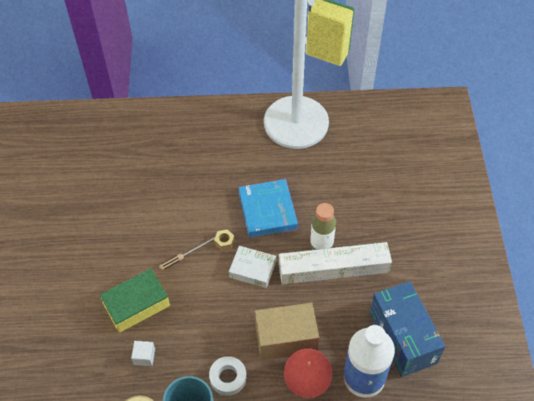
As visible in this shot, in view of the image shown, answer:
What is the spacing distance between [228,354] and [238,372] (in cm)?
4.7

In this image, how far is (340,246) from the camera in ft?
4.838

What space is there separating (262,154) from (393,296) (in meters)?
0.424

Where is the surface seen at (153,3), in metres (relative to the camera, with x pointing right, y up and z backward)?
(-0.444, 0.766, -3.101)

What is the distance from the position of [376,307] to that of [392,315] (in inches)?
1.52

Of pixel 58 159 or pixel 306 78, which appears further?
pixel 306 78

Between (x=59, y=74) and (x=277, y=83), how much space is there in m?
0.795

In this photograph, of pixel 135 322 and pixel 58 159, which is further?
pixel 58 159

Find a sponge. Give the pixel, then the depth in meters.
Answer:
(134, 300), 1.373 meters

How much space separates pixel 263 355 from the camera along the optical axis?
52.54 inches

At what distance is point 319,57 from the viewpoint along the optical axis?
131.7 centimetres

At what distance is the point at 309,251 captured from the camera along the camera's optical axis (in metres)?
1.424

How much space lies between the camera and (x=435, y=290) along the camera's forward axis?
1424mm

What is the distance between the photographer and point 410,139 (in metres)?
1.611

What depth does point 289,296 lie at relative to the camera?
1.419 m

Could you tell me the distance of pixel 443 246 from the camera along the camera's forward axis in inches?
58.01

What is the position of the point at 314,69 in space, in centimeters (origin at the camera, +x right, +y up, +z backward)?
(17.5, 47.7, -290.6)

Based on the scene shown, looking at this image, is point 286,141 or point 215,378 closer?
point 215,378
